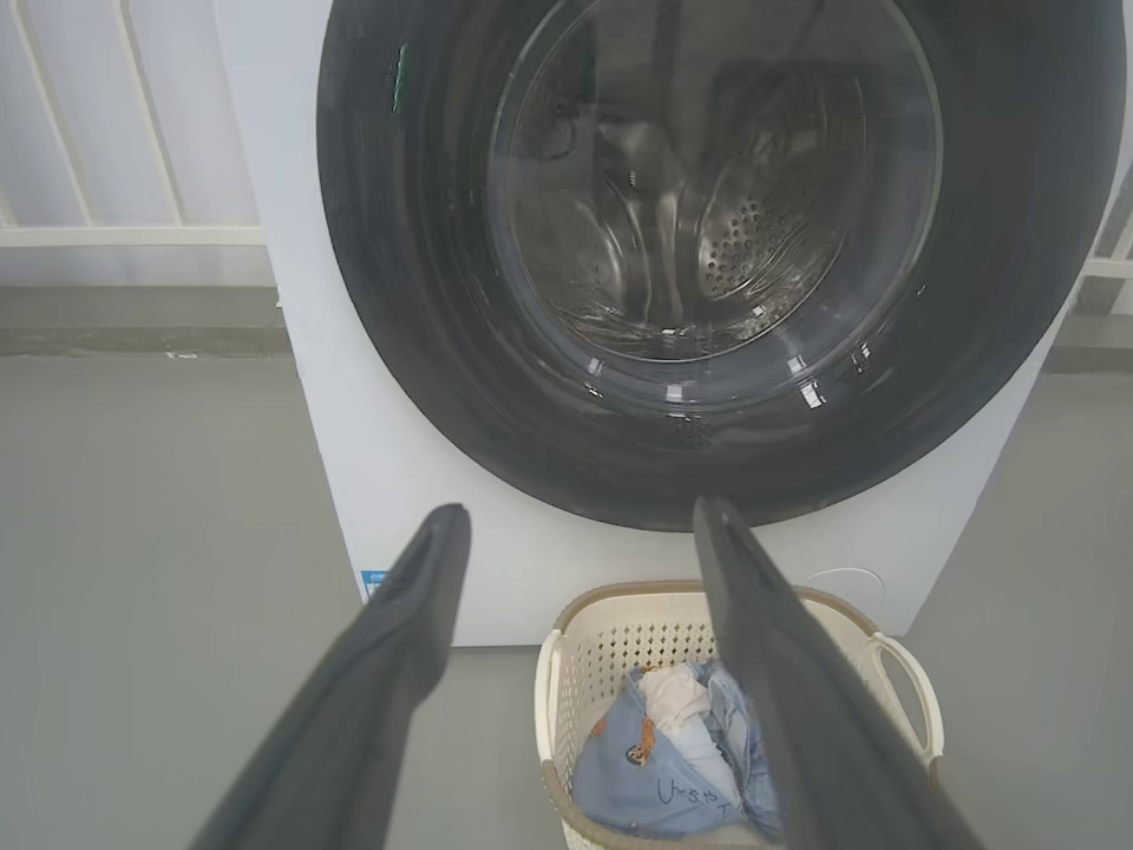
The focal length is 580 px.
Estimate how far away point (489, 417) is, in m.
0.43
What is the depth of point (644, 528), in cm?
48.8
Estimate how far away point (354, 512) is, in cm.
51.3
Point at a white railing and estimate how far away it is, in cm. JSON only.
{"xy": [8, 234], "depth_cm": 115.2}
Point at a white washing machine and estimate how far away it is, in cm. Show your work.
Position in the image: (679, 231)
Edges: (288, 322), (1054, 322)
Apparent size = 1054 - 288 = 766 px
Physical size ~ 53.7 cm
Distance = focal length * physical size / apparent size = 580 * 53.7 / 766 = 40.7 cm
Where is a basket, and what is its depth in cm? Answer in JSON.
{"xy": [632, 623], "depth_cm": 56.0}
